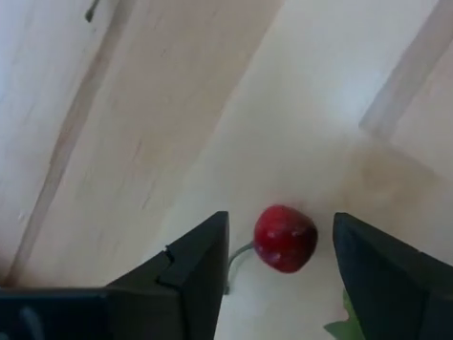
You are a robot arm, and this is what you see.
Q1. I need the distance between the fingertips and the shiny round red cherry located at column 284, row 238.
A1. 0.5 centimeters

